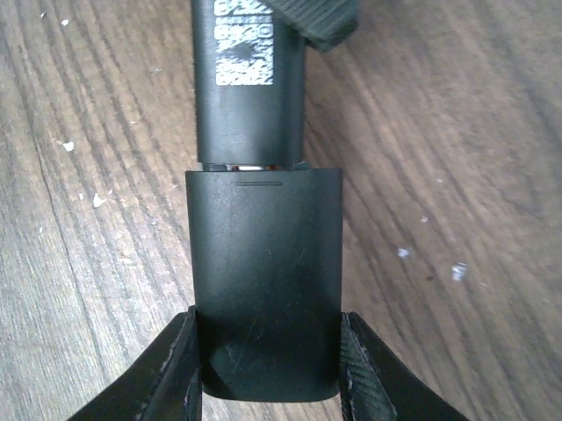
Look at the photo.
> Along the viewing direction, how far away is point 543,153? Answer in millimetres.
approx. 148 millimetres
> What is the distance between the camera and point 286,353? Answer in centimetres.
approx. 8.6 centimetres
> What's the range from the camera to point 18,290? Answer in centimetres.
approx. 15.8 centimetres
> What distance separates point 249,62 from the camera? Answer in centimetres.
approx. 11.3 centimetres
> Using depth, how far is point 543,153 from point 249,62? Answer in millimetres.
approx. 132 millimetres
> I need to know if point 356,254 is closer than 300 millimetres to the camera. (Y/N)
Y
